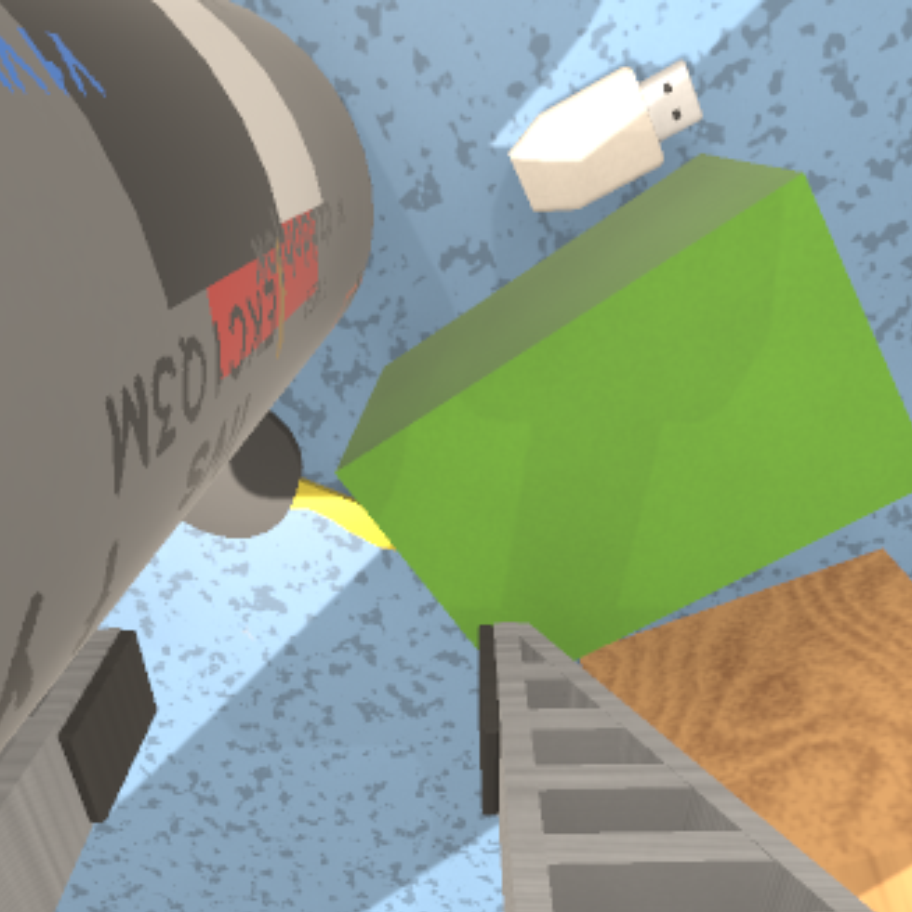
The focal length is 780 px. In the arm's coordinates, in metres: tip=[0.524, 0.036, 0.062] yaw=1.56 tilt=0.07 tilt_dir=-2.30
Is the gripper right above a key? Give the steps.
Key: pixel (271, 492)
Spot straight below the gripper: (370, 499)
Gap right in the image ≈ -0.018 m
Gap up in the image ≈ 0.003 m
Image right, in the arm's axes = (cos(yaw), sin(yaw)) = (cos(1.56), sin(1.56)) = (0.011, 1.000)
Image up, in the arm's axes = (-sin(yaw), cos(yaw)) = (-1.000, 0.011)
Move = gap right × image right + gap up × image up = -0.018 × (0.011, 1.000) + 0.003 × (-1.000, 0.011) = (-0.003, -0.018) m
Target = tip + move = (0.524, 0.036) + (-0.003, -0.018) = (0.521, 0.018) m
Distance to move = √((-0.003)² + (-0.018)²) = 0.018 m
Lined up (within 0.02 m)? 0.018 < 0.02, so yes
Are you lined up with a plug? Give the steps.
Plug: pixel (603, 138)
Spot straight below the gripper: (370, 499)
Gap right in the image ≈ 0.037 m
Gap up in the image ≈ 0.060 m
Image right, in the arm's axes = (cos(yaw), sin(yaw)) = (cos(1.56), sin(1.56)) = (0.011, 1.000)
Image up, in the arm's axes = (-sin(yaw), cos(yaw)) = (-1.000, 0.011)
Move = gap right × image right + gap up × image up = 0.037 × (0.011, 1.000) + 0.060 × (-1.000, 0.011) = (-0.060, 0.038) m
Target = tip + move = (0.524, 0.036) + (-0.060, 0.038) = (0.464, 0.074) m
Distance to move = √((-0.060)² + 0.038²) = 0.071 m
Lined up (within 0.02 m)? 0.071 ≥ 0.02, so no
